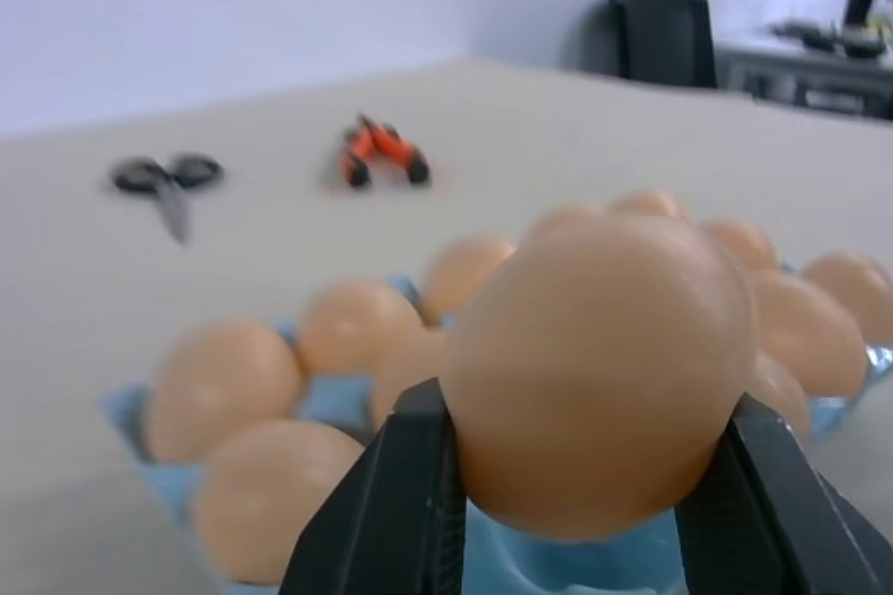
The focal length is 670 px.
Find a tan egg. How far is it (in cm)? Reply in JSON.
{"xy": [235, 376], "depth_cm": 16.7}
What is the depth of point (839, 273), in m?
0.22
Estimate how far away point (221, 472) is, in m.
0.13
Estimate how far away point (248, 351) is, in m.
0.17
